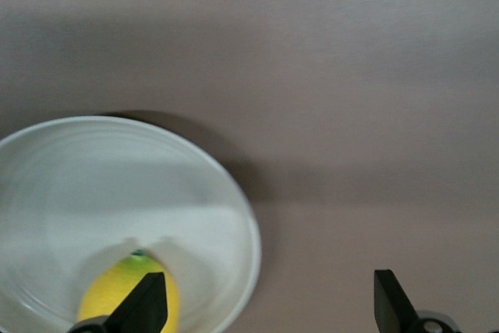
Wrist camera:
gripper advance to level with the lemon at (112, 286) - 0.068 metres
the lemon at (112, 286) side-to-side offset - Left 0.111 metres
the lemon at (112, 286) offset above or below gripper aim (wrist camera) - Down 0.042 metres
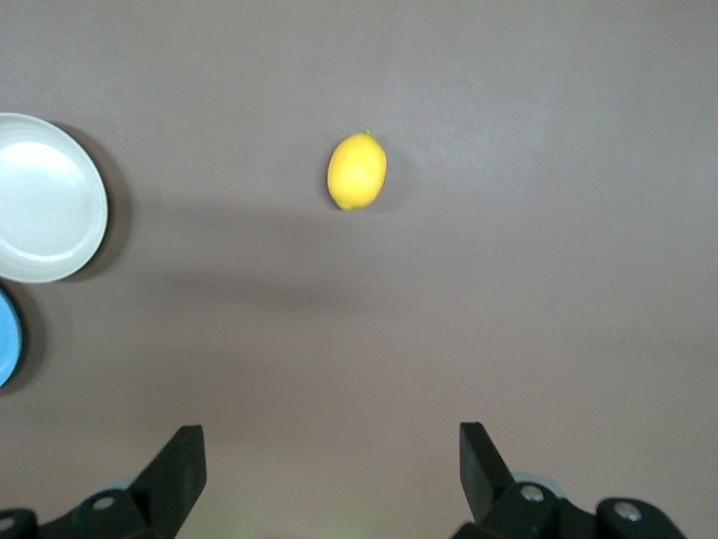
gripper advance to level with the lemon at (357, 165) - 0.334 metres
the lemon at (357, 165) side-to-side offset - Right 0.009 metres
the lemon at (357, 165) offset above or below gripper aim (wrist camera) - Up 0.139 metres
